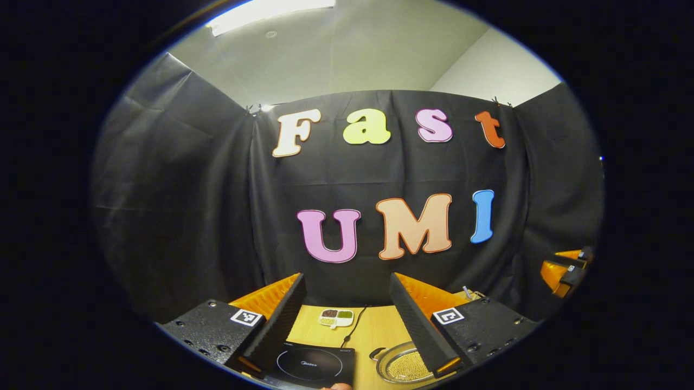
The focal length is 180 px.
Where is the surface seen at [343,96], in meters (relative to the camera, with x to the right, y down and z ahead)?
(-0.020, -0.782, 0.997)

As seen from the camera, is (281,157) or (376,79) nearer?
(281,157)

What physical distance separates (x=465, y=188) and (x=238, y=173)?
129.9 centimetres

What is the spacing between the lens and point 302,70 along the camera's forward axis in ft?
6.259

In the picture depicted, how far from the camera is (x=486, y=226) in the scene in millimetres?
748

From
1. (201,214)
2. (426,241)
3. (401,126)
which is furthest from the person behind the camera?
(401,126)

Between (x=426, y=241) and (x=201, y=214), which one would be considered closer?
(x=201, y=214)

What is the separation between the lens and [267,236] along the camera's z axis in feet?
3.024

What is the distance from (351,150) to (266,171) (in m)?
0.538

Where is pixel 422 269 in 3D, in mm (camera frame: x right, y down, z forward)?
(393, 424, 769)

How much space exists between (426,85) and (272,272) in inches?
150.79

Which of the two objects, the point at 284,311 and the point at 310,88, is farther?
the point at 310,88

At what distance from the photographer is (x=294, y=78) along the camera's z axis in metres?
2.059

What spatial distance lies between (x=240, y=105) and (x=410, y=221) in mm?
1403

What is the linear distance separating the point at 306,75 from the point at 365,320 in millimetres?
3247

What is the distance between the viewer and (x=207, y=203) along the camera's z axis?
0.603 m

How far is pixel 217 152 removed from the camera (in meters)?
0.700

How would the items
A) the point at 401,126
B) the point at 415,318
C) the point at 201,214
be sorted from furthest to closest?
1. the point at 401,126
2. the point at 201,214
3. the point at 415,318

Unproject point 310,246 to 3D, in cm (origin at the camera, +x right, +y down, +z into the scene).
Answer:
(-19.1, 29.7, 87.6)

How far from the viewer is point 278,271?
890 millimetres

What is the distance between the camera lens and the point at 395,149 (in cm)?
87.0

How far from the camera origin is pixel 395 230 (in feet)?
2.648

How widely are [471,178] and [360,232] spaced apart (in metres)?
0.713
